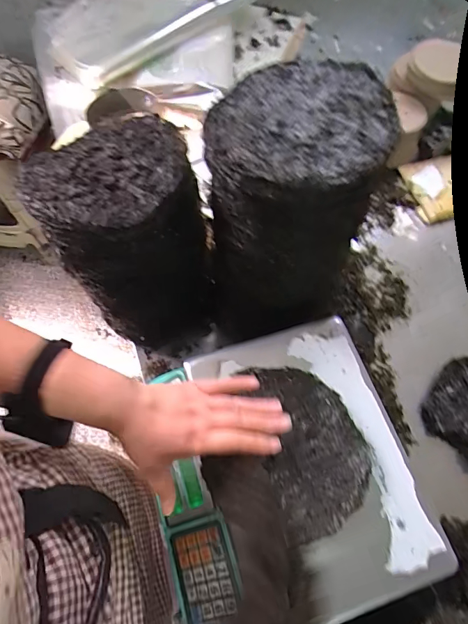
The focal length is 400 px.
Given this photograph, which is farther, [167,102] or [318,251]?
[167,102]

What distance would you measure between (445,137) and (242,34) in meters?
0.586

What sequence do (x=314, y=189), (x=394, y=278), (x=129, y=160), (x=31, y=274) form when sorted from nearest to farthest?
(x=314, y=189)
(x=129, y=160)
(x=394, y=278)
(x=31, y=274)

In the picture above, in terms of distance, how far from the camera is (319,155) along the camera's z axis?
1.377 ft

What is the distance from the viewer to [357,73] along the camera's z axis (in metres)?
0.460

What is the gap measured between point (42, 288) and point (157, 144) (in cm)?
113.6

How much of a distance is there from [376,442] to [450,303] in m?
0.423

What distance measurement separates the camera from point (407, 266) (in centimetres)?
83.3

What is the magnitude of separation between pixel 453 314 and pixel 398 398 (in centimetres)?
21.4

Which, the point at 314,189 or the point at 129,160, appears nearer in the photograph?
the point at 314,189

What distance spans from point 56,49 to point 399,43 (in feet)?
2.983

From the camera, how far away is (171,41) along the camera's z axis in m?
0.982

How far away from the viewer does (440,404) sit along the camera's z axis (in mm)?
697

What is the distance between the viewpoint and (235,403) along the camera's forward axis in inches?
17.44

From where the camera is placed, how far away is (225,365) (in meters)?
0.530

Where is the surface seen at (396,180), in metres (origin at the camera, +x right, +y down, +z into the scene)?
(0.375, -0.305, 0.930)

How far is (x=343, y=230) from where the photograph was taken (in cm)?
48.7

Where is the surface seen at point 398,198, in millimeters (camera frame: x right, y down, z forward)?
(379, -262, 929)

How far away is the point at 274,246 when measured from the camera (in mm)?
481

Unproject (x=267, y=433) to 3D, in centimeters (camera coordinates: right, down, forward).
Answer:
(3.6, 13.1, 43.3)

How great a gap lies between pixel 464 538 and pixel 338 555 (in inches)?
11.17

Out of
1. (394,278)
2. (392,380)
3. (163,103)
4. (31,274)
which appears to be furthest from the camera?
(31,274)
